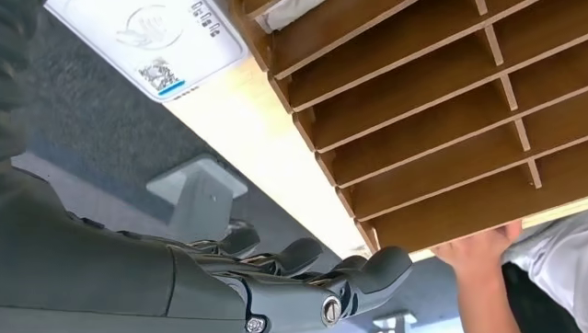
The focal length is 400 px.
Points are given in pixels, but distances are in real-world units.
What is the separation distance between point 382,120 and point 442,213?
75 millimetres

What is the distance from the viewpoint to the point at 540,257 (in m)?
0.815

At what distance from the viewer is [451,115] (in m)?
0.216

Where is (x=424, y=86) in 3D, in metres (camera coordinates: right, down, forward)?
(0.068, -0.041, 0.206)

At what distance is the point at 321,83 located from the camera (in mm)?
211

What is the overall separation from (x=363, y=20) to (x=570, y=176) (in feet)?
0.455

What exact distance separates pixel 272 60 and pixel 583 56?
15.4cm

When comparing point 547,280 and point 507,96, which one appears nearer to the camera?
point 507,96

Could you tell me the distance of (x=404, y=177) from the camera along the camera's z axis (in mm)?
238

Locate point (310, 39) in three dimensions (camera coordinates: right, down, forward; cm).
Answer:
(0.8, -6.5, 20.1)

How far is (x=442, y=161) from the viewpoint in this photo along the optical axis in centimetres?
22.9

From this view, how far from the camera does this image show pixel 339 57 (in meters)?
0.212

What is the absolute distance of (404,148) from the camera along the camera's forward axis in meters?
0.223

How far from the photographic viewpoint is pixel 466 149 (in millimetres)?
225

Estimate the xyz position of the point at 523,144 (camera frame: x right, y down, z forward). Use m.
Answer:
(0.119, -0.011, 0.205)

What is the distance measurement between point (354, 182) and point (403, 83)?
0.232 feet

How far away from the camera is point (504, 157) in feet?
0.693

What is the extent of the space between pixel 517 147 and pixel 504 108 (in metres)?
0.024

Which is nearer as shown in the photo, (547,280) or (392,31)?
(392,31)

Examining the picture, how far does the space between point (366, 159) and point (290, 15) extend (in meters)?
0.092
